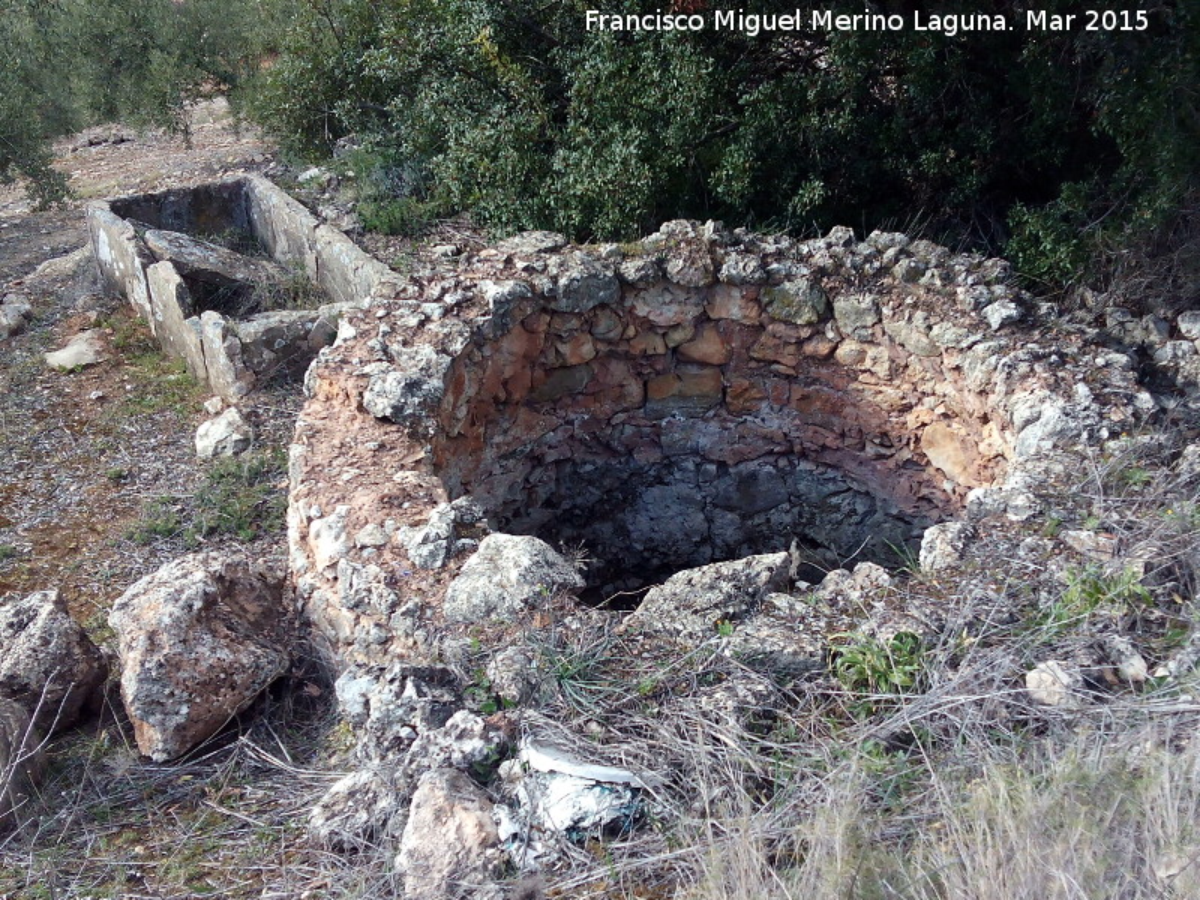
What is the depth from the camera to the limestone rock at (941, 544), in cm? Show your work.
Edge pixels: (920, 542), (966, 542)
Physical size across the line of sight ≈ 14.8 cm
Apparent size = 966 − 920 = 46 px
Focal length ≈ 1020 px
Depth = focal length × physical size ÷ apparent size = 1020 × 14.8 ÷ 46 = 328.2 cm
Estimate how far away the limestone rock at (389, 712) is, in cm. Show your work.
Edge pixels: (336, 702), (461, 702)
Physical size across the line of sight ≈ 33.7 cm
Apparent size = 461 − 336 = 125 px
Depth = focal length × physical size ÷ apparent size = 1020 × 33.7 ÷ 125 = 275.0 cm
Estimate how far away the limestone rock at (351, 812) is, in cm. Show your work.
Edge pixels: (392, 764), (326, 847)
Physical size across the line of sight ≈ 27.5 cm
Apparent size = √((392 − 326)² + (847 − 764)²) = 106 px
Depth = focal length × physical size ÷ apparent size = 1020 × 27.5 ÷ 106 = 264.6 cm
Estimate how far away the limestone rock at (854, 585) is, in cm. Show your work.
Edge pixels: (815, 597), (890, 575)
Physical size across the line of sight ≈ 24.5 cm
Apparent size = √((890 − 815)² + (597 − 575)²) = 78 px
Depth = focal length × physical size ÷ apparent size = 1020 × 24.5 ÷ 78 = 320.4 cm
